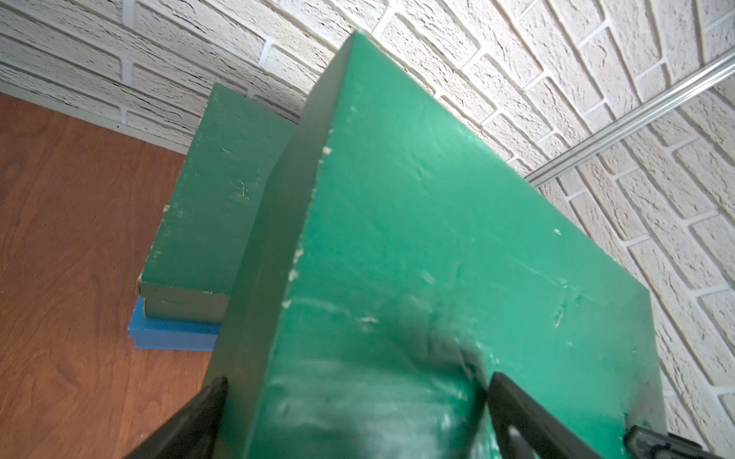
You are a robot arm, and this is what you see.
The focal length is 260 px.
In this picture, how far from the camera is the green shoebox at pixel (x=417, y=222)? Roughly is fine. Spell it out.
nine centimetres
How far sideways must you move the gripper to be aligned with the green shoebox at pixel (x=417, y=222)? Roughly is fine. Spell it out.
right by two centimetres
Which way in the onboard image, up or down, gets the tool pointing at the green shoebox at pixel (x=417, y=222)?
up
